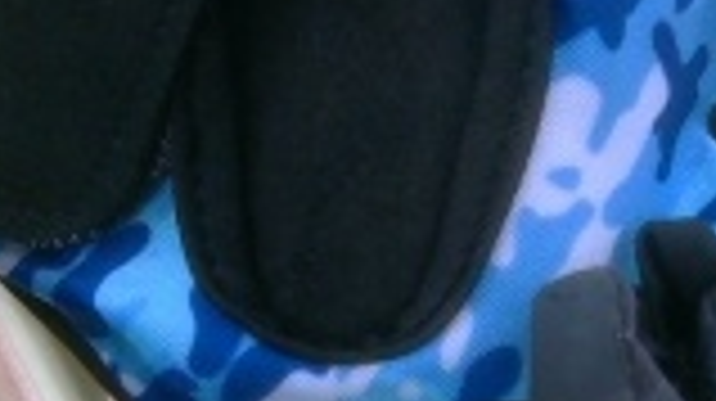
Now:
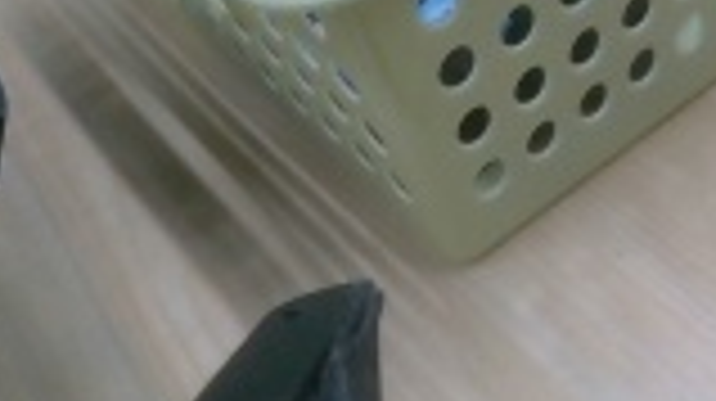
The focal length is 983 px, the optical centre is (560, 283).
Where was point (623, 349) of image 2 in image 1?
out of view
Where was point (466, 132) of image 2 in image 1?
out of view
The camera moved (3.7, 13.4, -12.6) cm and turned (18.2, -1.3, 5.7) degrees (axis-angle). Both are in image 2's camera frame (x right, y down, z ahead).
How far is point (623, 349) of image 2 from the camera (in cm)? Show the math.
Same point in image 1: out of view, so can't triangulate
Depth ≈ 20.5 cm
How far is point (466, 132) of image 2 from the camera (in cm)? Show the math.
Same point in image 1: out of view, so can't triangulate
Depth ≈ 20.3 cm
